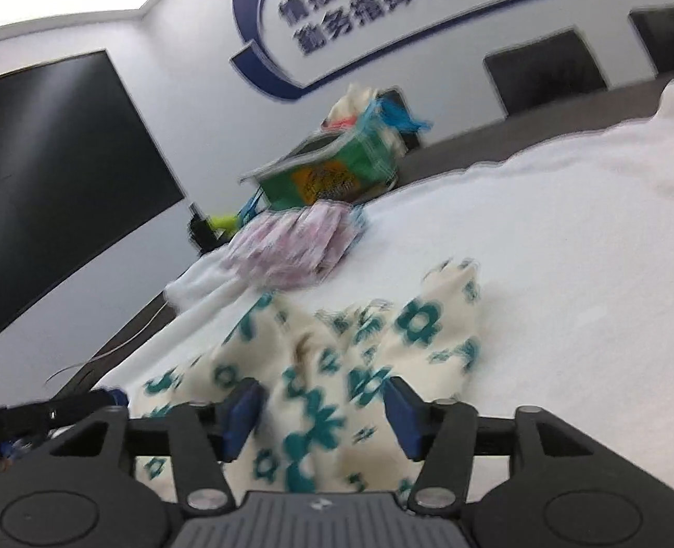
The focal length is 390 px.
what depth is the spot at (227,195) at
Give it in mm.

2963

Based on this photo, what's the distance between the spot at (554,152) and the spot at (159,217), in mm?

2455

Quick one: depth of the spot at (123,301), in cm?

205

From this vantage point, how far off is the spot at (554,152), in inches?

18

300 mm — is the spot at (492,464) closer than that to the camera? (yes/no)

yes

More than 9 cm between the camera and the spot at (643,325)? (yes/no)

yes

